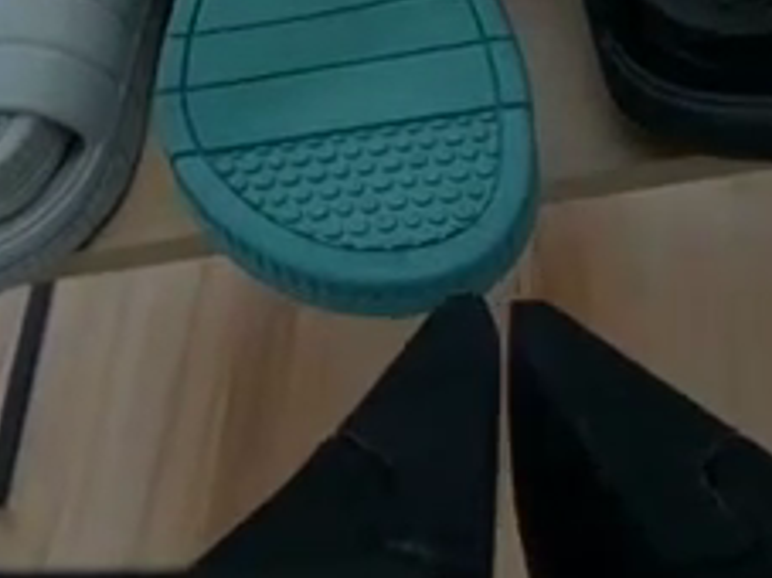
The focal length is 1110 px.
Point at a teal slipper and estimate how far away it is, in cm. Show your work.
Position in the image: (341, 76)
Opposite edges: (158, 121), (502, 14)
Size in the image = √((502 − 158)² + (121 − 14)²) = 360 px
Physical size ≈ 10.2 cm
Distance from the camera = focal length × physical size ÷ size in the image = 1110 × 10.2 ÷ 360 = 31.4 cm
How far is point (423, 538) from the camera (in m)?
0.06
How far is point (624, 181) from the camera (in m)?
0.35
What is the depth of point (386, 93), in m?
0.30
